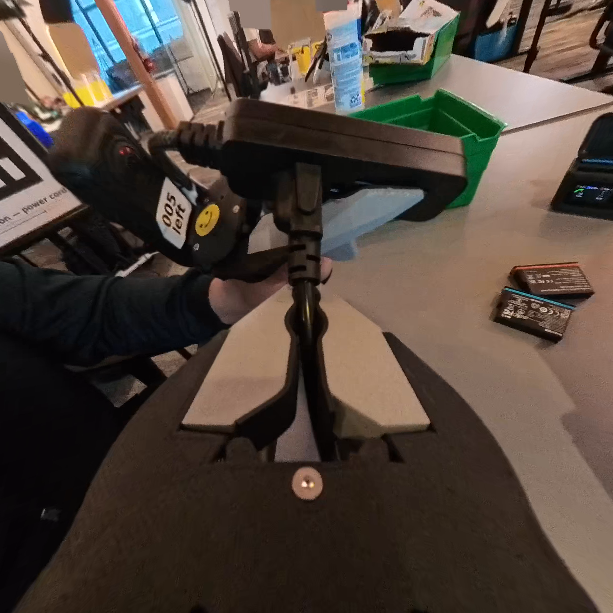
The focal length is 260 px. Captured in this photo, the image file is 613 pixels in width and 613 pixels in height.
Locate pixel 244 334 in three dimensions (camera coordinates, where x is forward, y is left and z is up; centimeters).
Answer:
(9.4, 2.3, -1.0)

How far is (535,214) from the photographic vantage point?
1.123ft

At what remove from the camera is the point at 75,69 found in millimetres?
1600

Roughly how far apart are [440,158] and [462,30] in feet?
7.488

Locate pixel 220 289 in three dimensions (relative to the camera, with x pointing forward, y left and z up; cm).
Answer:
(27.2, 9.1, 1.8)

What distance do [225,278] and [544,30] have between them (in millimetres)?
5537

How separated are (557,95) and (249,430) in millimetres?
862

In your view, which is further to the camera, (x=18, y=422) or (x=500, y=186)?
(x=500, y=186)

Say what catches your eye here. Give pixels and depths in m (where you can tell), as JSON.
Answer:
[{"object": "white canister", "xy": [343, 56], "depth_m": 0.648}, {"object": "black power cord", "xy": [306, 332]}, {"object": "green bin", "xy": [464, 132]}, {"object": "grey table", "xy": [431, 265], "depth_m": 0.327}, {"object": "black charger", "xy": [590, 185], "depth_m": 0.298}, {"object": "power strip", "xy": [344, 156], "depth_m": 0.114}]

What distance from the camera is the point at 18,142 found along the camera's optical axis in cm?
52.3

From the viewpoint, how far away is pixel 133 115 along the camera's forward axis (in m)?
2.104

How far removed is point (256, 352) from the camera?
0.281ft

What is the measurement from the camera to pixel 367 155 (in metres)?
0.115

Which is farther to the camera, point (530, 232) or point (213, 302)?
point (530, 232)

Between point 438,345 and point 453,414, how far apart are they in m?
0.214

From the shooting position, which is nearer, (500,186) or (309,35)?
(500,186)

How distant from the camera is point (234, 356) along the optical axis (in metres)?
0.084

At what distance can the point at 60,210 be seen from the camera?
57.8 cm
